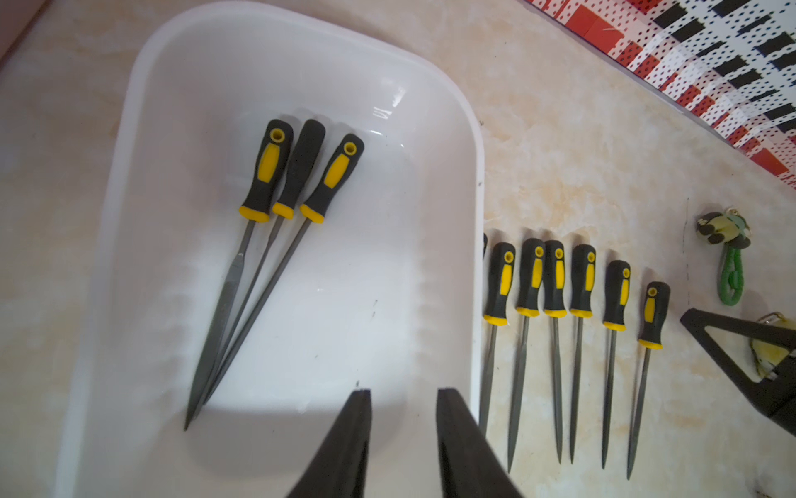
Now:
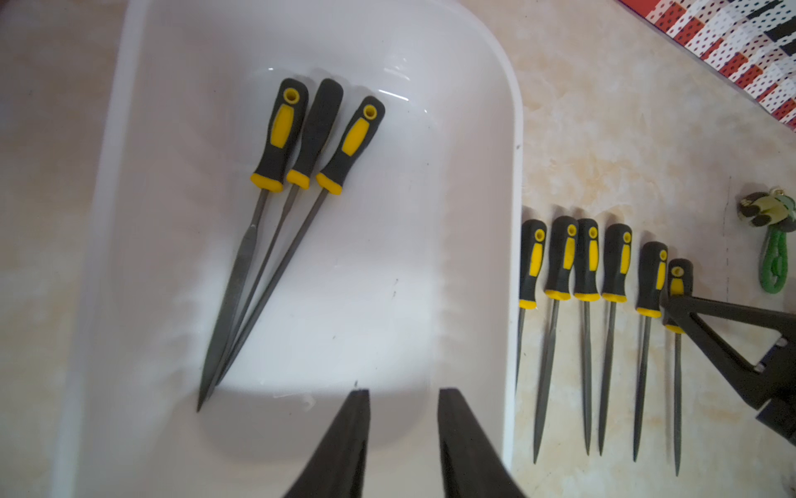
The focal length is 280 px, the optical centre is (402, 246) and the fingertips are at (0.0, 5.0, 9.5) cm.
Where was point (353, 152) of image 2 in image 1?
[334, 184]
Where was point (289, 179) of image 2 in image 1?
[274, 211]
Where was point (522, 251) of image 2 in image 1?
[492, 272]
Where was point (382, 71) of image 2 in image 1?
[361, 110]
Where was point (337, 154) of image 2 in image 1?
[320, 187]
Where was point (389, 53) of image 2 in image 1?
[367, 96]
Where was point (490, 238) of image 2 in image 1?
[458, 263]
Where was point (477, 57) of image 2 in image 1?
[443, 103]
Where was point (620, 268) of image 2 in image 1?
[585, 286]
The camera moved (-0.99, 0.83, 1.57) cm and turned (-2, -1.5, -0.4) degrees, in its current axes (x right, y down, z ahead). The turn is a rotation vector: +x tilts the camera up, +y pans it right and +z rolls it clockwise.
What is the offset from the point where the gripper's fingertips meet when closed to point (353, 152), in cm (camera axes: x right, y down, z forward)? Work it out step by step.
Match in image 1: (334, 184)
Lens distortion: small
Without the rotation = (334, 184) rotated by (2, 1.5, 0.4) degrees = (342, 174)
Disparity in y = 174 - 152 = 22 px
Pixels from centre = 174 - 246 = -72 px
Depth = (focal length * move down - pixels from centre * move ahead) / disparity = (280 * 0.83 - (-72) * 1.57) / 22 = (232.4 - (-113.04)) / 22 = 345.44 / 22 = 15.7 cm
Right of the camera ≈ -2.7 cm
Down from the camera ≈ -4.9 cm
Offset = (right, down, depth) - fingertips = (-2.7, -4.9, 15.7) - (0.0, 5.0, 9.5) = (-2.7, -9.9, 6.2) cm
If I closed now, would that point be between the fingertips? no
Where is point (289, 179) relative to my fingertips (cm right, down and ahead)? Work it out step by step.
Match in image 1: (274, 211)
Lens distortion: small, but non-square pixels can throw off triangulation
Depth by eye ≈ 15.6 cm
Right of the camera ≈ -6.3 cm
Down from the camera ≈ -3.5 cm
Offset = (right, down, depth) - fingertips = (-6.3, -3.5, 15.6) - (0.0, 5.0, 9.5) = (-6.3, -8.5, 6.1) cm
If I closed now, would that point be between the fingertips? no
